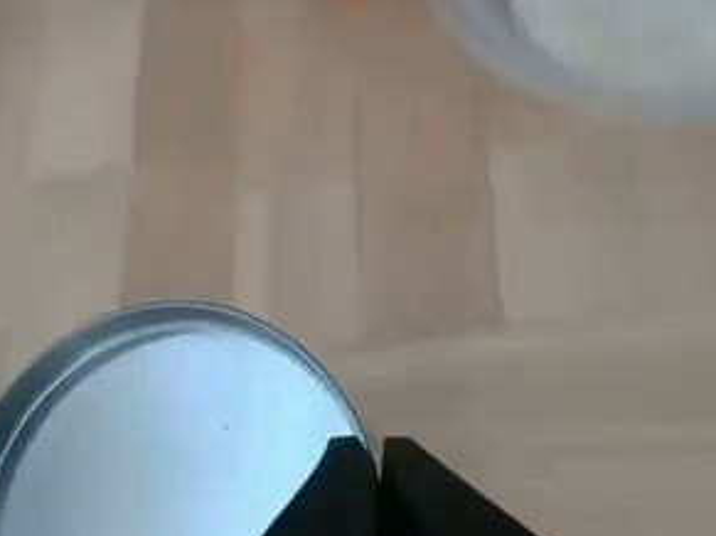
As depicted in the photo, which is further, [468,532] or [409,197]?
[409,197]

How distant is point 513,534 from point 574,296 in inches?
7.70

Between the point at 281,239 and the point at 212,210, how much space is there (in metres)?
0.032

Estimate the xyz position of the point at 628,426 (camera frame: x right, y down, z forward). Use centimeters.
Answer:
(6.7, 4.0, 20.1)

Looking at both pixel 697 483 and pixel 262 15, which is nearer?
pixel 697 483

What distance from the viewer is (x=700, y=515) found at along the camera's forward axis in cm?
19.0

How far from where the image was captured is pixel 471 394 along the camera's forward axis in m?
0.213

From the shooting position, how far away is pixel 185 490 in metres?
0.119

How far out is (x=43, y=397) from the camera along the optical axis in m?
0.126

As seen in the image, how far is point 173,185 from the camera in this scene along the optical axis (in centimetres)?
31.5

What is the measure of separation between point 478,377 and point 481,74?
5.29 inches

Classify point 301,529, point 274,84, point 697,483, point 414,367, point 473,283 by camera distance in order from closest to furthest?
point 301,529 < point 697,483 < point 414,367 < point 473,283 < point 274,84

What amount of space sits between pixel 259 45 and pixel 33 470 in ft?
0.794

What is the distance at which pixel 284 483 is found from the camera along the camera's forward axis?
116 millimetres

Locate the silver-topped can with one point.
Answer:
(313, 433)

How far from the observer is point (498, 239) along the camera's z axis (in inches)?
10.90

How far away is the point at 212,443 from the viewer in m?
0.120

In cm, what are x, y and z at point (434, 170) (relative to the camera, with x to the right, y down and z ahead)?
(2.7, -3.4, 29.2)
